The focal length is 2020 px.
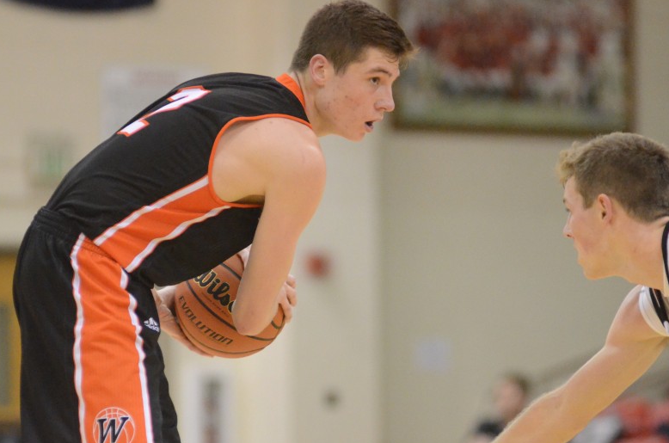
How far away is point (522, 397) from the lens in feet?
52.7

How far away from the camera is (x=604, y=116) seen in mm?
21374

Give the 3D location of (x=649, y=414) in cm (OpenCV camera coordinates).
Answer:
(282, 172, 1807)

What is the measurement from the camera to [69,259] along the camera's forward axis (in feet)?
17.2

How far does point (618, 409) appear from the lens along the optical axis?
18.4 metres

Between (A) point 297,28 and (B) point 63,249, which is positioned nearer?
(B) point 63,249

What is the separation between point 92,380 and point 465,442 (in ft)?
48.9

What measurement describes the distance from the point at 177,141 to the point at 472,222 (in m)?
15.4

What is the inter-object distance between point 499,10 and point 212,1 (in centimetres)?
309

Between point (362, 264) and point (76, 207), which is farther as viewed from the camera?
point (362, 264)

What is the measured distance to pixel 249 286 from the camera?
17.9 ft

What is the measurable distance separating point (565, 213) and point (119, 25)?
532 centimetres

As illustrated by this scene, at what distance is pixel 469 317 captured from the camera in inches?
806

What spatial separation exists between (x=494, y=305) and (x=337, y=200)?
102 inches

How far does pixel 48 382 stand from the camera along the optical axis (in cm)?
513

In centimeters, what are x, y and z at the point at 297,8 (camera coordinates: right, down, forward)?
(-34, -198, 1876)

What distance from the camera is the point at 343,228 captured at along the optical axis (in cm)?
1903

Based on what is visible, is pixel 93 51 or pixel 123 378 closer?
pixel 123 378

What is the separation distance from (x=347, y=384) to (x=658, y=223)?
1332 cm

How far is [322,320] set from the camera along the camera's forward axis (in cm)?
1880

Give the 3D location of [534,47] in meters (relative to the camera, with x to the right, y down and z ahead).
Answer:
(2.08, -1.81, 21.02)
